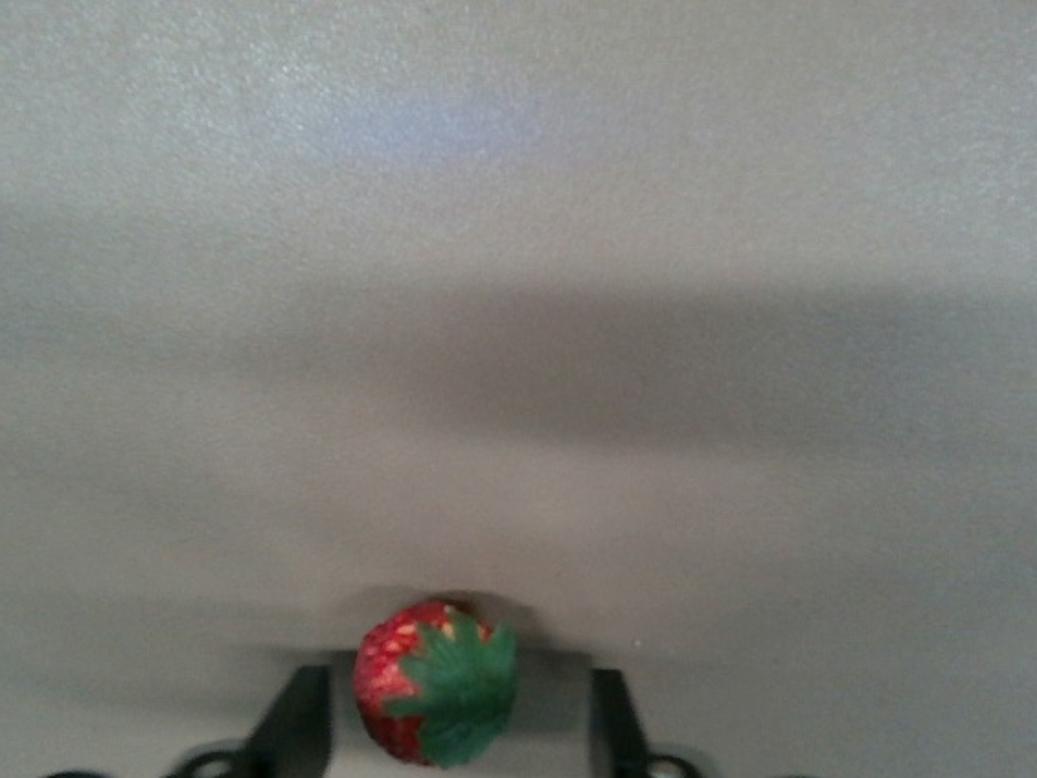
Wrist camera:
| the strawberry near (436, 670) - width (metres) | 0.03 |
